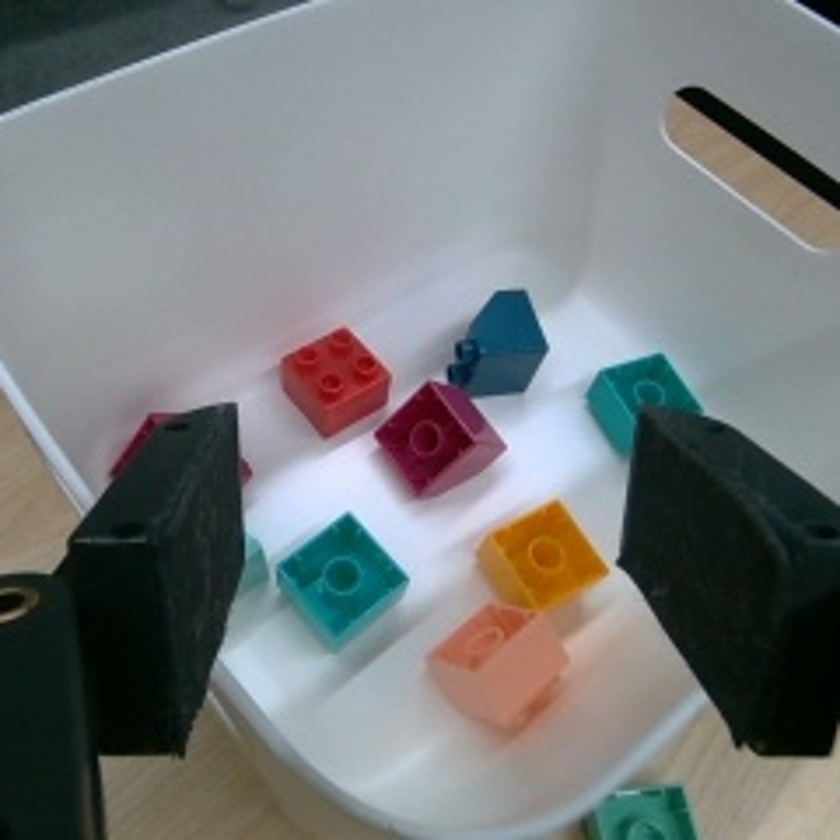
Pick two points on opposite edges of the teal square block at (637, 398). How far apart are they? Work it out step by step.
Real size ≈ 3.6 cm
Opposite edges: (600, 420), (676, 376)
Size in pixels = √((676 - 600)² + (420 - 376)²) = 88 px
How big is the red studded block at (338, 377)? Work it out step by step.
Real size ≈ 3.5 cm
Opposite edges: (296, 402), (375, 357)
Size in pixels = √((375 - 296)² + (402 - 357)²) = 91 px
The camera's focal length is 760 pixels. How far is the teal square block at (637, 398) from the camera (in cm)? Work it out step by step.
Distance = focal length × real size / size in pixels = 760 × 3.6 / 88 = 31.1 cm
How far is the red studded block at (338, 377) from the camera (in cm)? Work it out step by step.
Distance = focal length × real size / size in pixels = 760 × 3.5 / 91 = 29.2 cm
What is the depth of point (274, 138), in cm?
22.8
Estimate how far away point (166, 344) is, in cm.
26.0
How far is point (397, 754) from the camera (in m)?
0.242
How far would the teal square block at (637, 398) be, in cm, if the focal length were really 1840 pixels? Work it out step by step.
Distance = focal length × real size / size in pixels = 1840 × 3.6 / 88 = 75.3 cm
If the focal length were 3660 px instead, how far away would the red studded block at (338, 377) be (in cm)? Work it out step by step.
Distance = focal length × real size / size in pixels = 3660 × 3.5 / 91 = 140.8 cm
